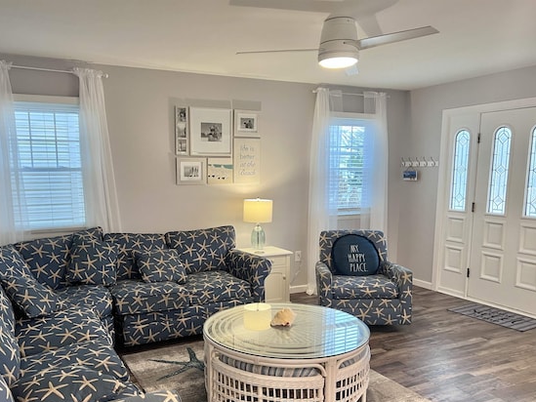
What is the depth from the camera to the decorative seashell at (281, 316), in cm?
295.5
